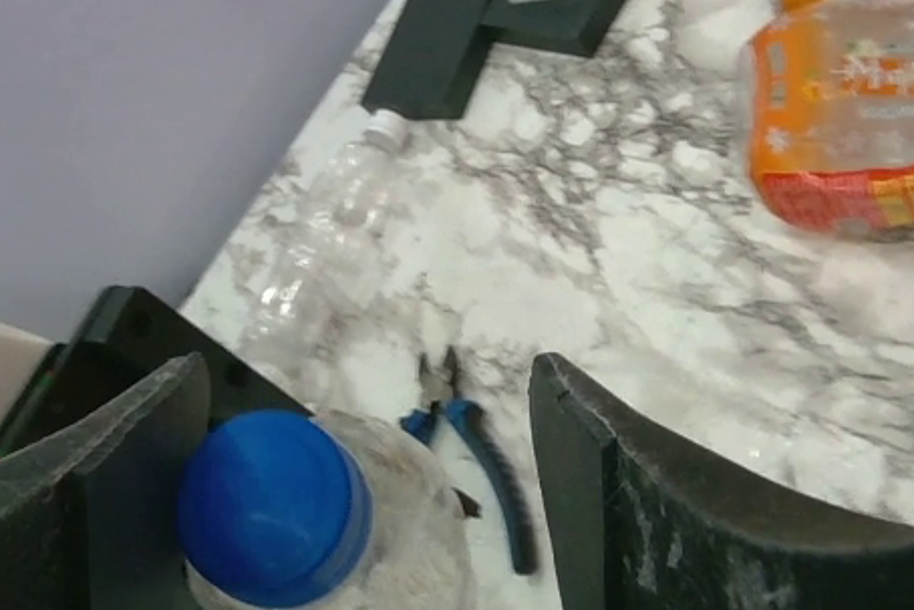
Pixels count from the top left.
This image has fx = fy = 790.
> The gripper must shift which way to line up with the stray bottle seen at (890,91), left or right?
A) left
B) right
B
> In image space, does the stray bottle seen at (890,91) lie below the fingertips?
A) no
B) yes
A
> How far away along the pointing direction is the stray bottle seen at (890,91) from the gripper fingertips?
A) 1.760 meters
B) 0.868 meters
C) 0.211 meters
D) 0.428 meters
C
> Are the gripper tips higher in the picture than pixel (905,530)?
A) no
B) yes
B
